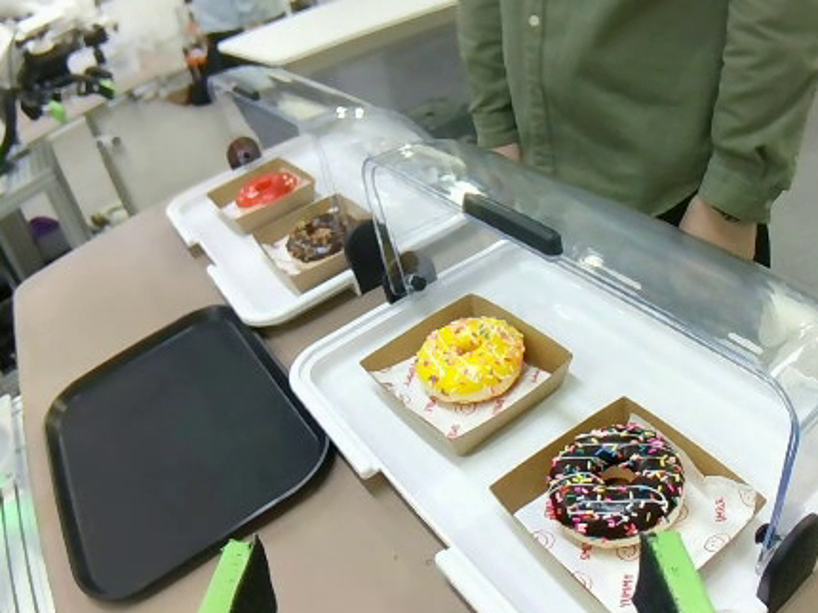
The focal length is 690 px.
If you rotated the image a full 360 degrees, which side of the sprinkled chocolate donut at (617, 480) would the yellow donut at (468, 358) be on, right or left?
Left.
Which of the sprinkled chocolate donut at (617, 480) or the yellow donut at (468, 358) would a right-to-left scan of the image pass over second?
The yellow donut.
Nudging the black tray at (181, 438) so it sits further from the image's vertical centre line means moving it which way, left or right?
Left.
